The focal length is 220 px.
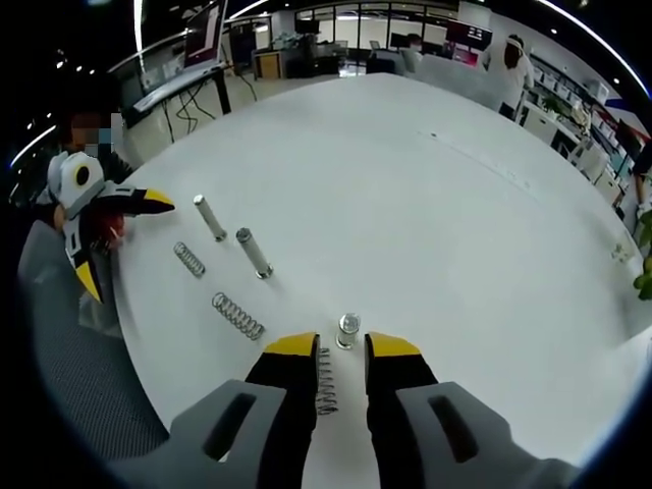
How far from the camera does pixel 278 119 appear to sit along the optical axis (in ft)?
1.366

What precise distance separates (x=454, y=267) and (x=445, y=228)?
51 millimetres

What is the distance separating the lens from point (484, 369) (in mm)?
128

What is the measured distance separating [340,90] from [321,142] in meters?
0.385

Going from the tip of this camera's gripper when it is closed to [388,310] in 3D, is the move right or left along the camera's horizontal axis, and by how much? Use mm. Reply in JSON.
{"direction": "right", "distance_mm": 42}

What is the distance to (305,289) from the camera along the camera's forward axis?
184 millimetres

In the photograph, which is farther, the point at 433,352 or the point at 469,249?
the point at 469,249

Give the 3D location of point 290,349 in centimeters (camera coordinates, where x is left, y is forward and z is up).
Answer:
(1.9, 8.8, -4.9)

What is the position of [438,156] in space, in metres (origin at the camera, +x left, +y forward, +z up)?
(-0.179, 0.316, 0.147)

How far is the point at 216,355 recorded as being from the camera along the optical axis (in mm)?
146

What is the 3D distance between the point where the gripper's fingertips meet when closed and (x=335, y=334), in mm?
36

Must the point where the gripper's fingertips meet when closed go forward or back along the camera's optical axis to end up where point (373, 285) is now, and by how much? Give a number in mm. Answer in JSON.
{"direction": "forward", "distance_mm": 58}

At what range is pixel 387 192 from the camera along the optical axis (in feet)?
0.846

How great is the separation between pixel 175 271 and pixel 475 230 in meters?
0.351

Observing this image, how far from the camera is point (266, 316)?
16.9cm

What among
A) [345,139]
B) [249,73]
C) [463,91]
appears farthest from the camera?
[249,73]

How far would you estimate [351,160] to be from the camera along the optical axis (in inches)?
11.90

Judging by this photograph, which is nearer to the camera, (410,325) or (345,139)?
(410,325)

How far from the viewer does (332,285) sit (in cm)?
18.5

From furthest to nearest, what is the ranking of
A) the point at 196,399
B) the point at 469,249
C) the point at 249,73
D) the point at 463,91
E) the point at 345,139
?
the point at 249,73 > the point at 463,91 > the point at 345,139 > the point at 469,249 > the point at 196,399

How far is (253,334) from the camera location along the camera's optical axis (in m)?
0.158

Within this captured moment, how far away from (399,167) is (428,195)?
0.066m

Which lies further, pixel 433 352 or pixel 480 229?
pixel 480 229

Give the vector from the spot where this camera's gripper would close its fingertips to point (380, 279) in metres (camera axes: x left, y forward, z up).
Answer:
(-0.038, 0.062, 0.029)

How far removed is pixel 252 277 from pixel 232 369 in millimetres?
87

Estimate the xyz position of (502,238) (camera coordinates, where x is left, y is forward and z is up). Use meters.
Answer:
(-0.212, 0.211, 0.005)

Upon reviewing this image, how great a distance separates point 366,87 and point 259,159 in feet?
1.790
